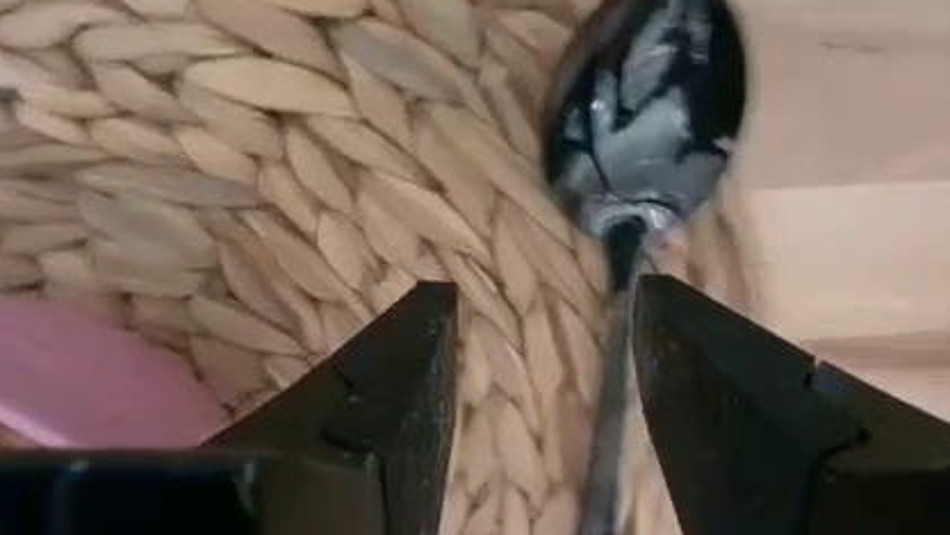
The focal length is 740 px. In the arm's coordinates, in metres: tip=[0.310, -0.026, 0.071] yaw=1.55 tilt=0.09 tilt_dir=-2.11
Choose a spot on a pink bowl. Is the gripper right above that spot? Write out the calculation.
Pink bowl: at (51, 372)
Going straight down, the gripper lands at: (553, 174)
Offset right in the image ~ -0.090 m
Offset up in the image ~ -0.024 m
Image right, in the arm's axes = (cos(yaw), sin(yaw)) = (cos(1.55), sin(1.55)) = (0.021, 1.000)
Image up, in the arm's axes = (-sin(yaw), cos(yaw)) = (-1.000, 0.021)
Move = offset right * image right + offset up * image up = -0.090 * (0.021, 1.000) + (-0.024) * (-1.000, 0.021) = (0.022, -0.091) m
Goal = tip + move = (0.310, -0.026) + (0.022, -0.091) = (0.332, -0.117) m
Distance to move = sqrt(0.022**2 + (-0.091)**2) = 0.094 m
Lined up (within 0.02 m)? 0.094 >= 0.02, so no
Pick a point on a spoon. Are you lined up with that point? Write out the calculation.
Spoon: at (650, 87)
Going straight down, the gripper lands at: (553, 174)
Offset right in the image ~ 0.020 m
Offset up in the image ~ 0.020 m
Image right, in the arm's axes = (cos(yaw), sin(yaw)) = (cos(1.55), sin(1.55)) = (0.021, 1.000)
Image up, in the arm's axes = (-sin(yaw), cos(yaw)) = (-1.000, 0.021)
Move = offset right * image right + offset up * image up = 0.020 * (0.021, 1.000) + 0.020 * (-1.000, 0.021) = (-0.020, 0.020) m
Goal = tip + move = (0.310, -0.026) + (-0.020, 0.020) = (0.290, -0.006) m
Distance to move = sqrt((-0.020)**2 + 0.020**2) = 0.028 m
Lined up (within 0.02 m)? 0.028 >= 0.02, so no
